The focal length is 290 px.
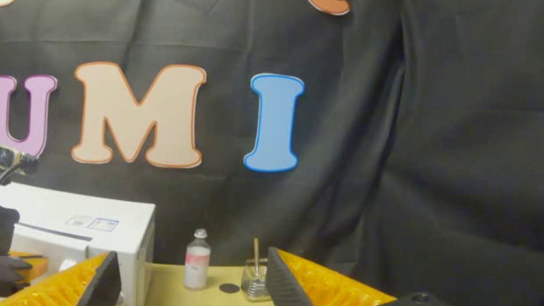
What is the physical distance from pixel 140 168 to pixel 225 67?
0.390 meters

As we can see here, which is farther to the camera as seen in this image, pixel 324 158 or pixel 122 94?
pixel 324 158

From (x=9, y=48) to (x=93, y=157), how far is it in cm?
51.4

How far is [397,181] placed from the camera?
2.704ft

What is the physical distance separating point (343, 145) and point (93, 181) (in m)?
0.726

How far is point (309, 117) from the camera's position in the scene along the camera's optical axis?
813 mm

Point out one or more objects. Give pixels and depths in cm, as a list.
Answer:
- stick (256, 255): 69.7 cm
- small bottle (197, 259): 62.9 cm
- microwave (96, 231): 38.3 cm

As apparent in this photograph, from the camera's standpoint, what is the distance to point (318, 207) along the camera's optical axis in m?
0.862

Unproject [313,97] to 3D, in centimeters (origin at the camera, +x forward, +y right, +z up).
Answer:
(80.9, 12.8, 17.9)

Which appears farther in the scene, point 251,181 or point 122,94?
point 251,181

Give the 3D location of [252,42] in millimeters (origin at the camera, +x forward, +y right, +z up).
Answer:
(739, -41, 351)

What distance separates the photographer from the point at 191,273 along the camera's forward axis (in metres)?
0.635

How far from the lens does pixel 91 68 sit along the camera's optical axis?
605 mm

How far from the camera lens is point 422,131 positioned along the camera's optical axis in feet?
2.446

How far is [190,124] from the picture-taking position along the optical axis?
71.3 centimetres

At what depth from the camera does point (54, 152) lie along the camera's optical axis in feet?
1.979

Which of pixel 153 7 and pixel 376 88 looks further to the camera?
pixel 376 88

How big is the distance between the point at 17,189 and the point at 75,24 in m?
0.566
